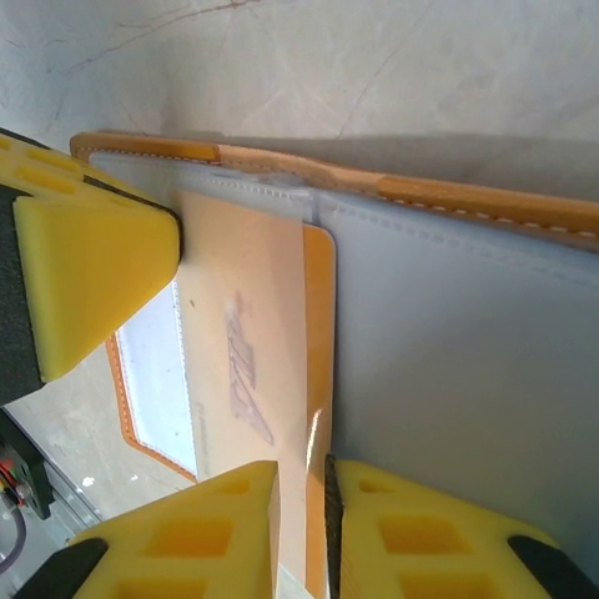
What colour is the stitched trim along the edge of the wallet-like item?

The trim is orange-brown.

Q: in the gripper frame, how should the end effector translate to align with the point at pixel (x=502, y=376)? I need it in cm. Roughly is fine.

right by 3 centimetres / up by 3 centimetres

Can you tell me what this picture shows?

Yellow gripper fingers with black parts are around an open, wallet-like item with clear plastic pockets and stitched edging, which holds a card and lies on a pale, veined surface.

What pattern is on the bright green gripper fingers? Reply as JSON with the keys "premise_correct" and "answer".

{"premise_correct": false, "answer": "The gripper fingers are yellow, not green, and they have recessed hollows rather than a printed pattern."}

